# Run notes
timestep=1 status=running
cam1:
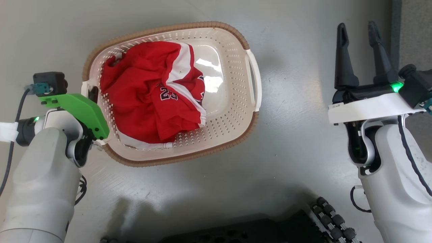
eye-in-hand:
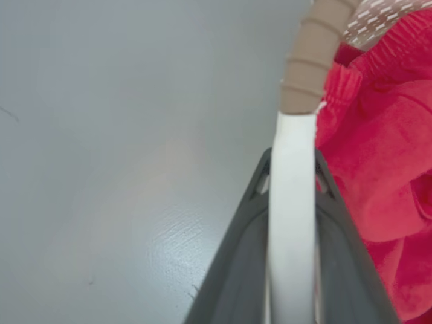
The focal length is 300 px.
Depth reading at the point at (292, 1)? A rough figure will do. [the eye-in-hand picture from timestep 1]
The camera sees the point at (292, 1) at a depth of 19 cm.
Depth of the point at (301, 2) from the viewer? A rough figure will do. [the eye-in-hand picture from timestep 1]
As far as I can tell, the point at (301, 2) is 19 cm from the camera.
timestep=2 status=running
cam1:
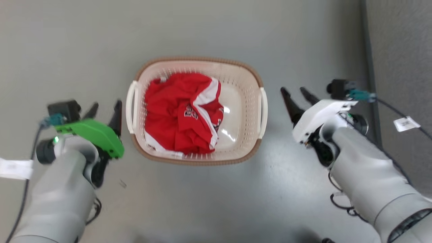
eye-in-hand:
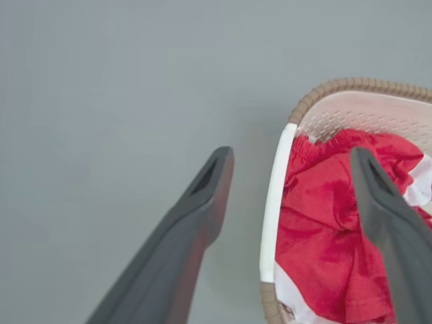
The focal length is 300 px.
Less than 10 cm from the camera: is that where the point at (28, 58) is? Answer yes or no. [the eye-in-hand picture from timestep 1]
No
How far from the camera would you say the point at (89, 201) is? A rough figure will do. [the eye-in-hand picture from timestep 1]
Relative to the camera, the point at (89, 201) sits at a depth of 23 cm.
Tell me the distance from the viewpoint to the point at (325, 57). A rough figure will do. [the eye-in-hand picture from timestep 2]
The point at (325, 57) is at a depth of 39 cm.
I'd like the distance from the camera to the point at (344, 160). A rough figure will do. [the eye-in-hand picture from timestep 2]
The point at (344, 160) lies at roughly 26 cm from the camera.
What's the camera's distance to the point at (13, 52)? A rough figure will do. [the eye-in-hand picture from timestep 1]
The point at (13, 52) sits 21 cm from the camera.
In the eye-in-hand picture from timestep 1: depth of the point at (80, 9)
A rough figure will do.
The scene depth at the point at (80, 9) is 20 cm.
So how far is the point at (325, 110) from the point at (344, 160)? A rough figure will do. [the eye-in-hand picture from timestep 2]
In the real scene, the point at (325, 110) and the point at (344, 160) are separated by 5 cm, point to point.
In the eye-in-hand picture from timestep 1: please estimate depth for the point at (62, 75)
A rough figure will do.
The scene depth at the point at (62, 75) is 21 cm.
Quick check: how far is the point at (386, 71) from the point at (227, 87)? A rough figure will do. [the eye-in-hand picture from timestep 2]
The distance of the point at (386, 71) from the point at (227, 87) is about 24 cm.
